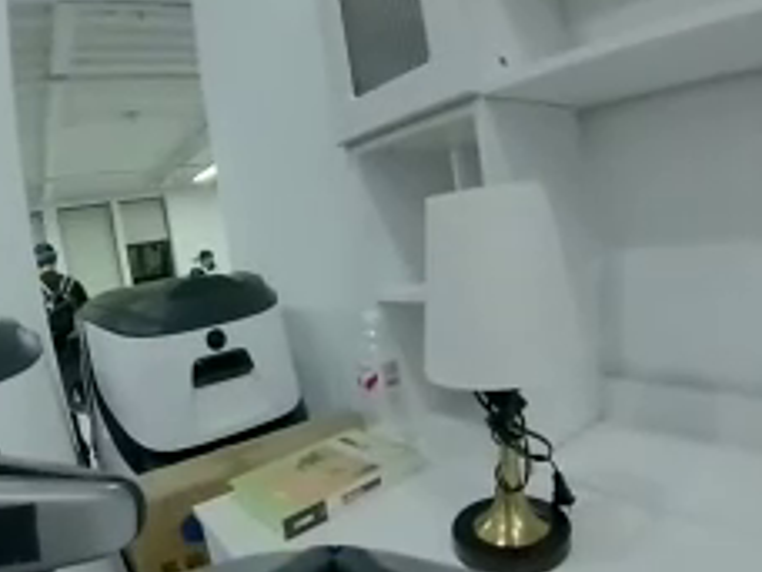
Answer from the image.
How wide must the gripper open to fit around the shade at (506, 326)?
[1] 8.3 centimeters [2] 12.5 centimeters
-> 2
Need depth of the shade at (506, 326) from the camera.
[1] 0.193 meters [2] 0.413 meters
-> 2
